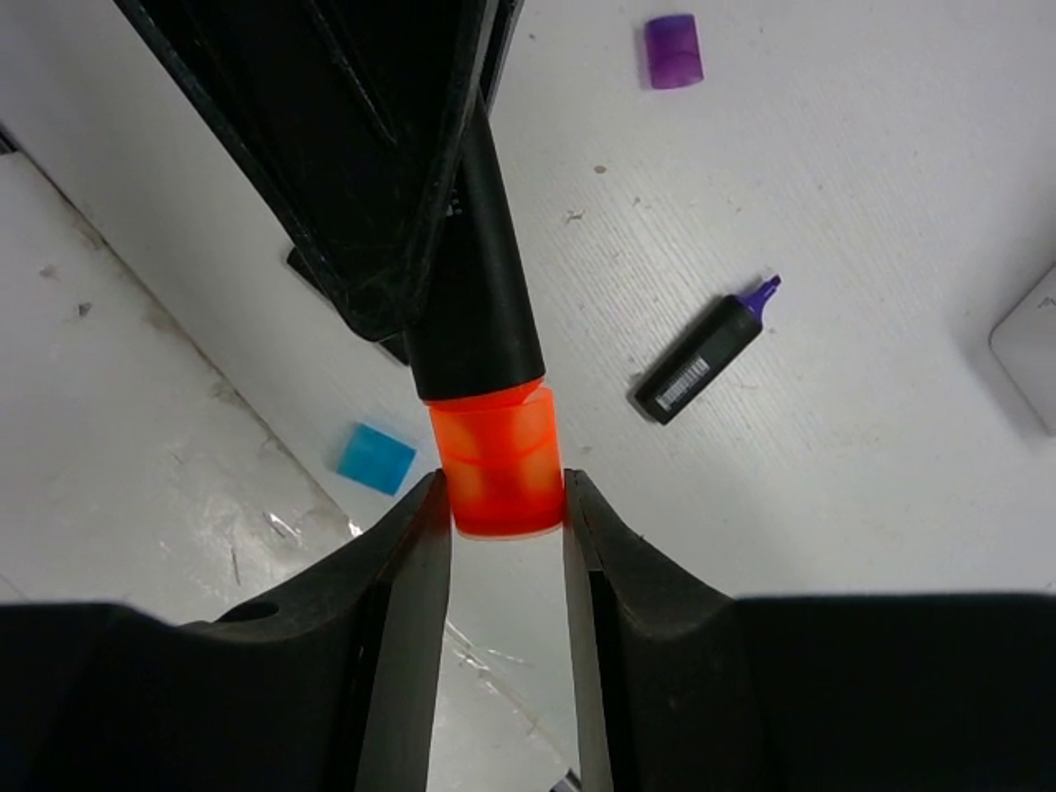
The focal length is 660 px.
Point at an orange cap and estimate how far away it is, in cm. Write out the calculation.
Location: (497, 438)
Endpoints: (445, 475), (559, 453)
Apparent size = sqrt((559 - 445)^2 + (475 - 453)^2) = 116 px
Real size ≈ 2.5 cm
Distance from the camera = focal length * real size / apparent size = 660 * 2.5 / 116 = 14.2 cm
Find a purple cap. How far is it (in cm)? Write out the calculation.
Location: (672, 48)
Endpoints: (648, 56), (698, 47)
Apparent size = sqrt((698 - 648)^2 + (56 - 47)^2) = 51 px
Real size ≈ 2.5 cm
Distance from the camera = focal length * real size / apparent size = 660 * 2.5 / 51 = 32.4 cm
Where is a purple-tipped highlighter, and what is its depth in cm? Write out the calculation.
Location: (728, 329)
Endpoints: (644, 411), (778, 277)
Apparent size = sqrt((778 - 644)^2 + (411 - 277)^2) = 190 px
Real size ≈ 10.1 cm
Distance from the camera = focal length * real size / apparent size = 660 * 10.1 / 190 = 35.1 cm
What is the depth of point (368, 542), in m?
0.101
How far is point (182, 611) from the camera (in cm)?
30.8
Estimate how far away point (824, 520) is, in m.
0.381
